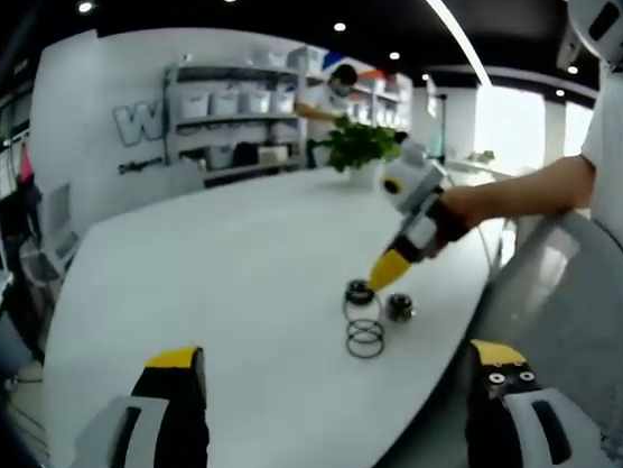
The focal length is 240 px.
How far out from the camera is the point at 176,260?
17.74 inches

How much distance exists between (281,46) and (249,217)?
3.064 meters

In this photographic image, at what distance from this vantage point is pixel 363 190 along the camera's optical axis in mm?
957

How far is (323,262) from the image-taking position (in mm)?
435

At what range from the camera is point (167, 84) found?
1840mm

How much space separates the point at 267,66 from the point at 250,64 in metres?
0.195

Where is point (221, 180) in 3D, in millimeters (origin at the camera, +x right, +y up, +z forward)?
(-1053, 622, 2585)

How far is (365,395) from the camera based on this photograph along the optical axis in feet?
0.614

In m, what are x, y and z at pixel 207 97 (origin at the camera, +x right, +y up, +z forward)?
(-0.974, 1.247, 1.780)

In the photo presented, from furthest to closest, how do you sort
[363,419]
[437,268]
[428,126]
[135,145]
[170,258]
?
[428,126] → [135,145] → [170,258] → [437,268] → [363,419]

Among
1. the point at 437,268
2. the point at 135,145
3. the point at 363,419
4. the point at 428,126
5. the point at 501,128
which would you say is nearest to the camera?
the point at 363,419

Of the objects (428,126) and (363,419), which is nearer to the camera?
(363,419)

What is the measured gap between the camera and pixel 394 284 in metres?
0.357

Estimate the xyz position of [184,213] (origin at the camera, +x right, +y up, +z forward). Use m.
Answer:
(-0.457, 0.073, 0.766)

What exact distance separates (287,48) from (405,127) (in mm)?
2893

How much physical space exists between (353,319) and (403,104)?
5.002 m

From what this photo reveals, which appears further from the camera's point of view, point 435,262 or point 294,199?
point 294,199

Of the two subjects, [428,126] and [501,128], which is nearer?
[501,128]

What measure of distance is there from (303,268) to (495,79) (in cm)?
562.2

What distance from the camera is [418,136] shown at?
14.887ft

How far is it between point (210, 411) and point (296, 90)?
3.242 m

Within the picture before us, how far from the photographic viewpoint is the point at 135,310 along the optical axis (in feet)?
0.974

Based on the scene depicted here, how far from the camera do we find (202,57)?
197.2 cm
